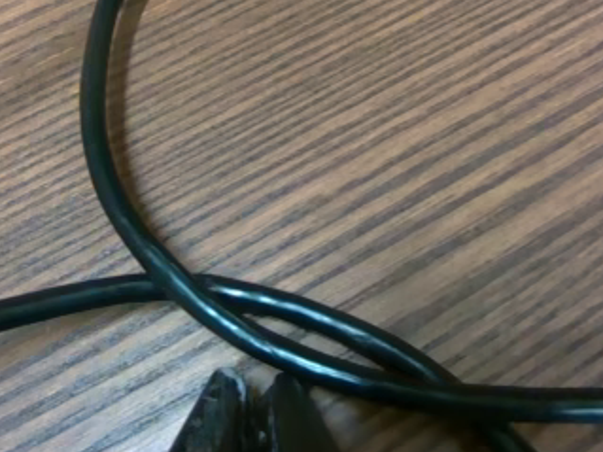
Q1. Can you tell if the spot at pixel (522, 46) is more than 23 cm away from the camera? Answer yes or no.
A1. No

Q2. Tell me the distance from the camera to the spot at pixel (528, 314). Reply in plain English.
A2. 11.0 cm.

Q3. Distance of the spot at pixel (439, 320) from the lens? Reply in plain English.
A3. Somewhere near 11.0 cm.

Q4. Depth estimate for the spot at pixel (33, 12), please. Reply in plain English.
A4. Its depth is about 14.1 cm.

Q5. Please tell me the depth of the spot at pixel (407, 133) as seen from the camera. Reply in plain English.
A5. Somewhere near 12.5 cm.

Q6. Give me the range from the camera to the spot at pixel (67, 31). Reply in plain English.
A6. The depth is 13.8 cm.

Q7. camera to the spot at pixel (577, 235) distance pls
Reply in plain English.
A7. It's about 11.6 cm away.

